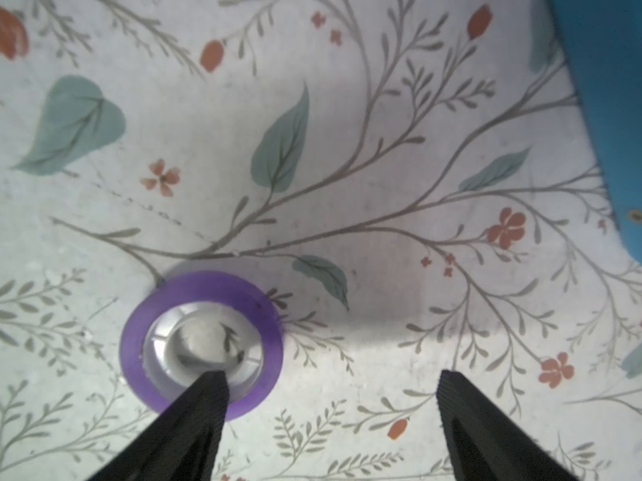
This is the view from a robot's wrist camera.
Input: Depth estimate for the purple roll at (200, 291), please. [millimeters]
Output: Approximately 96 mm.
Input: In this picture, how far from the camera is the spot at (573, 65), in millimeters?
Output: Approximately 88 mm.
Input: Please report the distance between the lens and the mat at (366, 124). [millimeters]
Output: Approximately 89 mm.
